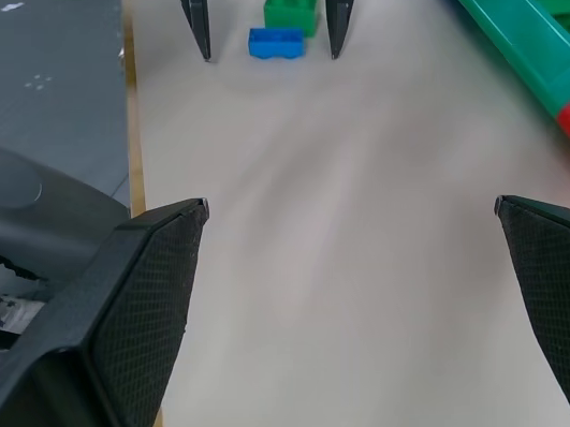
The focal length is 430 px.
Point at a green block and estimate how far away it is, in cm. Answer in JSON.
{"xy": [291, 3], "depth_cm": 26.1}
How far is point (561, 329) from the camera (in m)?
0.076
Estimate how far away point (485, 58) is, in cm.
26.7
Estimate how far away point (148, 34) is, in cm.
27.4
